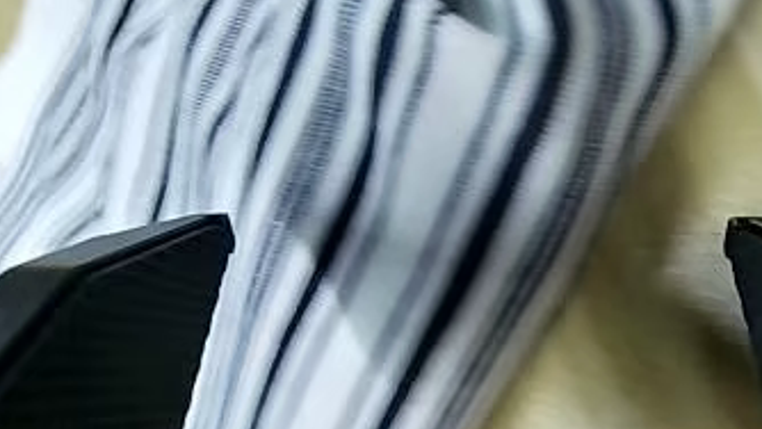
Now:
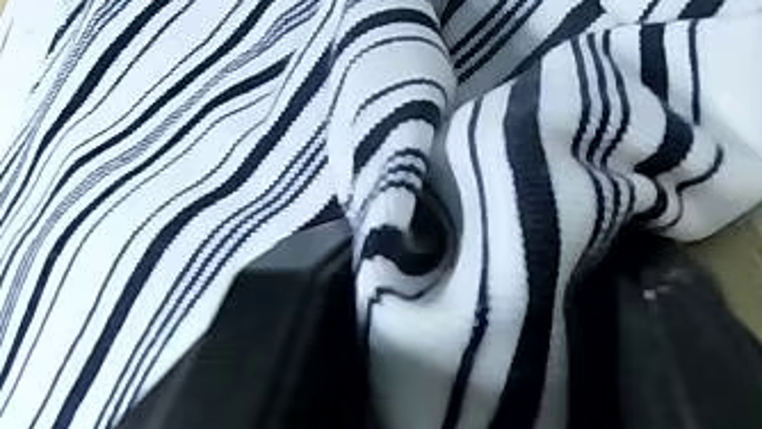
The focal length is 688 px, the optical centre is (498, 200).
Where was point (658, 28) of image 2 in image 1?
out of view
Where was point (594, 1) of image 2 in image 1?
out of view
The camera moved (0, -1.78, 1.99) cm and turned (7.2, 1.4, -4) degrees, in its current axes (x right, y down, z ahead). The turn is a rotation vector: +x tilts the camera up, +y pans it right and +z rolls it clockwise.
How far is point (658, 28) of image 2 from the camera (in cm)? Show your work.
Match in image 1: out of view, so can't triangulate
Depth by eye ≈ 9.6 cm
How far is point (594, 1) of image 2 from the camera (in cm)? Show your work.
Match in image 1: out of view, so can't triangulate
Depth by eye ≈ 10.9 cm
